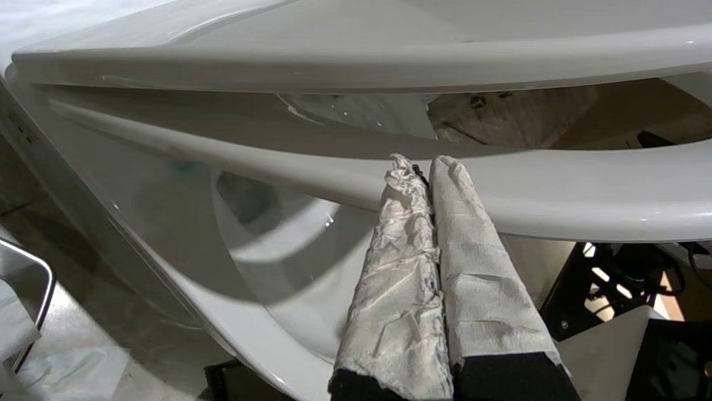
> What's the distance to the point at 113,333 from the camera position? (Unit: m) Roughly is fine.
0.73
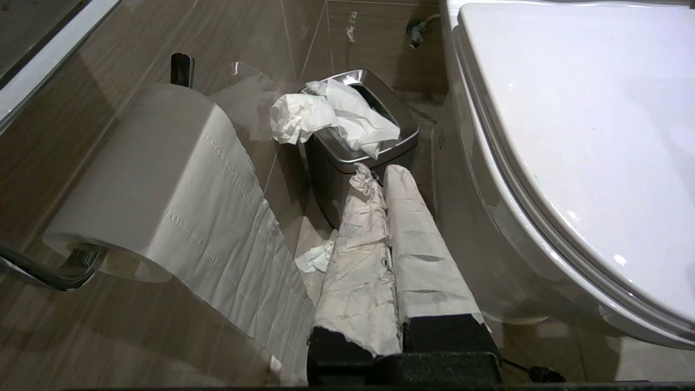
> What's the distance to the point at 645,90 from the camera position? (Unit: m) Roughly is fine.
0.43
